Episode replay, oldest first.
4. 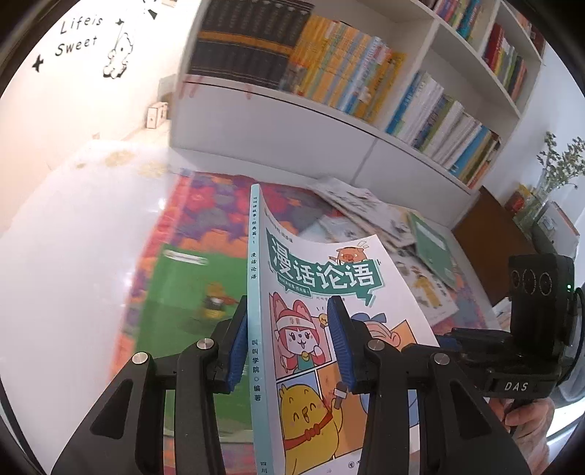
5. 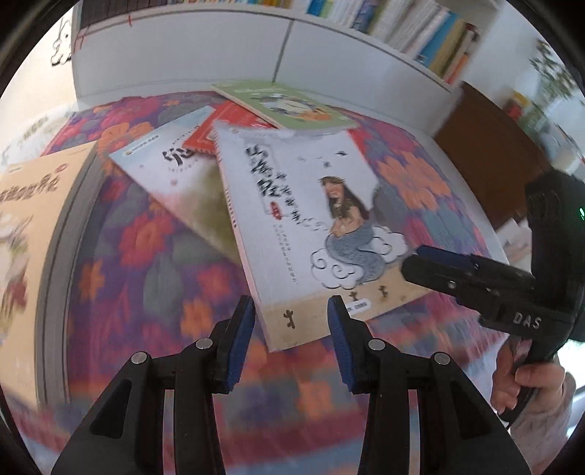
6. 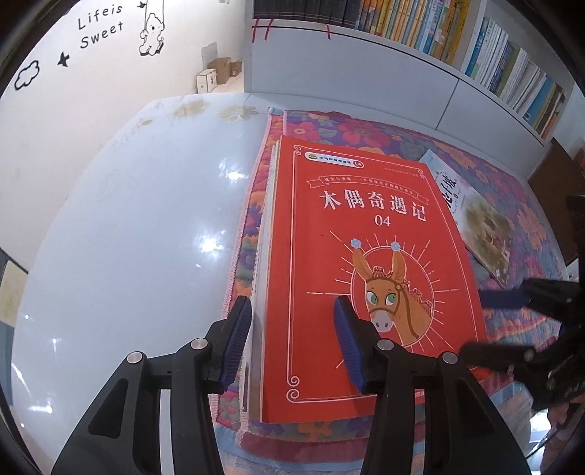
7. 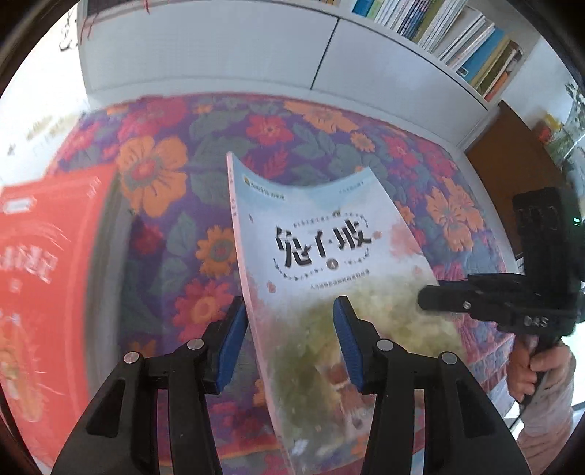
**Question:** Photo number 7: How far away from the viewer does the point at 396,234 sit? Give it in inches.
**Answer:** 7.2in

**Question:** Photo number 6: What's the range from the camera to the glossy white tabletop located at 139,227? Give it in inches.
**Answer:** 8.5in

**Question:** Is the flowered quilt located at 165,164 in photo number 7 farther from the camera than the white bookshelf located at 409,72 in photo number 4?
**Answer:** No

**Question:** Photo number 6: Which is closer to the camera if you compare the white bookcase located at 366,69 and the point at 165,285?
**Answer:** The point at 165,285

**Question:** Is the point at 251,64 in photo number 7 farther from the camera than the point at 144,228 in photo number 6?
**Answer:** Yes

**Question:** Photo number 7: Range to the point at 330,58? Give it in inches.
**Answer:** 12.1in

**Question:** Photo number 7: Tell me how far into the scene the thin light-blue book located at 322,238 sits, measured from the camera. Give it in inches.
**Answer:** 6.5in

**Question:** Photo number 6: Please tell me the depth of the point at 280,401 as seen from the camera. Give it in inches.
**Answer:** 3.6in

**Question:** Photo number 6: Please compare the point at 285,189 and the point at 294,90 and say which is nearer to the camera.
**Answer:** The point at 285,189

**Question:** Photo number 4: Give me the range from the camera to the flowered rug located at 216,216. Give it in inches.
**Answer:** 13.2in

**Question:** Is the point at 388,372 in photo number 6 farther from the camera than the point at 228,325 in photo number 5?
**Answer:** No

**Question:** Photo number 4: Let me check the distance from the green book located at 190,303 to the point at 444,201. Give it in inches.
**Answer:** 31.6in

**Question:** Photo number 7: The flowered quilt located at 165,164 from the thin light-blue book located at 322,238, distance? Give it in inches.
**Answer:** 6.6in

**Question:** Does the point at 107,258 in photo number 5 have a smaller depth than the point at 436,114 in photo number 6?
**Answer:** Yes

